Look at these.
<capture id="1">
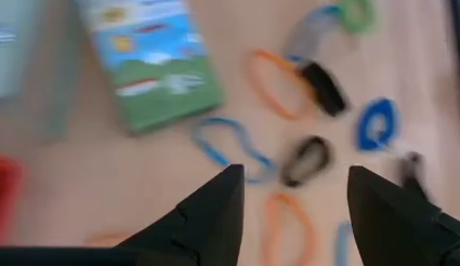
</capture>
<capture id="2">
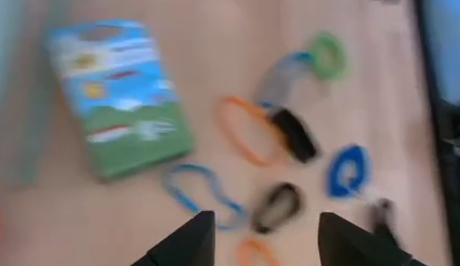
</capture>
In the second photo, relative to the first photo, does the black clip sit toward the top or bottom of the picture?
bottom
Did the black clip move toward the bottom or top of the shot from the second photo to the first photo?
top
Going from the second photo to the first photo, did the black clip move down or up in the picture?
up
